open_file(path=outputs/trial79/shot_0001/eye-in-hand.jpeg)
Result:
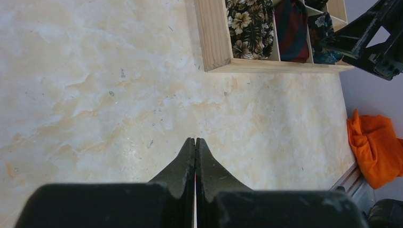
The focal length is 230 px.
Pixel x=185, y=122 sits twenty-nine centimetres from the camera.
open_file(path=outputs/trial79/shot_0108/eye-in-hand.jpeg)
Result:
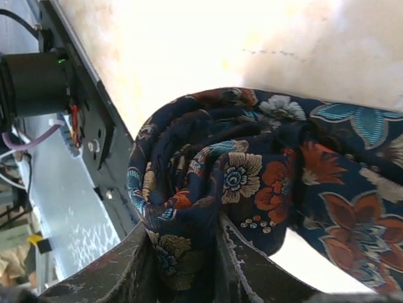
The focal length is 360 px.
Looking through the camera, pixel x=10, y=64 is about thirty-four centimetres away.
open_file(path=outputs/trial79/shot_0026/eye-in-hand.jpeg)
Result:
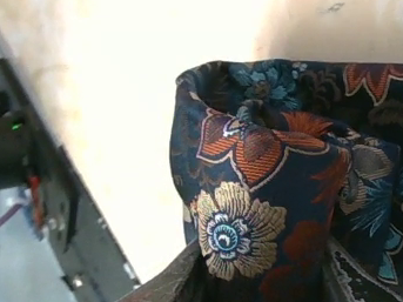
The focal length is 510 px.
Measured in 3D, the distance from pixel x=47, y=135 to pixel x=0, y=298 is forty-one centimetres.
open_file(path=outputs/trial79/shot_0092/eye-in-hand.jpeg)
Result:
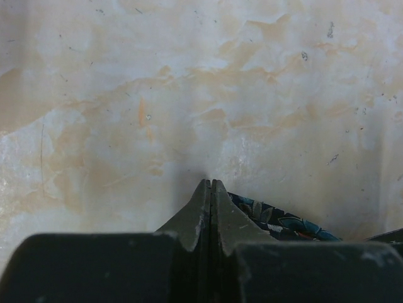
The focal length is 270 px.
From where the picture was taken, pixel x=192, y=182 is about fifteen centimetres away.
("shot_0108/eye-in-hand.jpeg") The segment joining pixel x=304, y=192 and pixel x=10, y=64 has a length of thirty centimetres.
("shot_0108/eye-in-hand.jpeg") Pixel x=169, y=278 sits twelve centimetres from the camera.
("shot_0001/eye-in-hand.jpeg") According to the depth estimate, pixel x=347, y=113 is sixty-nine centimetres from the camera.
